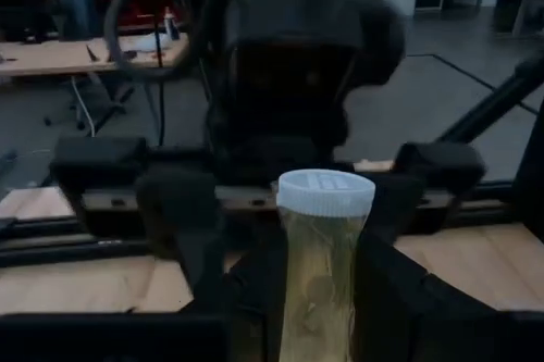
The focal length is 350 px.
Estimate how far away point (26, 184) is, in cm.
227.4
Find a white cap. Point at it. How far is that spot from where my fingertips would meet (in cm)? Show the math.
Where the fingertips would meet: at (320, 250), depth ≈ 11.0 cm
White cap: at (325, 194), depth ≈ 9.6 cm
Ahead = object depth − fingertip depth = 9.6 − 11.0 = -1.4 cm
Right of the fingertips ≈ 0.0 cm
Down from the fingertips ≈ -1.8 cm
Total distance = √(ahead² + right² + down²) = √((-1.4)² + 0.0² + (-1.8)²) = 2.3 cm
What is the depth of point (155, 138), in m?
2.707
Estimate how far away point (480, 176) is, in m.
0.150
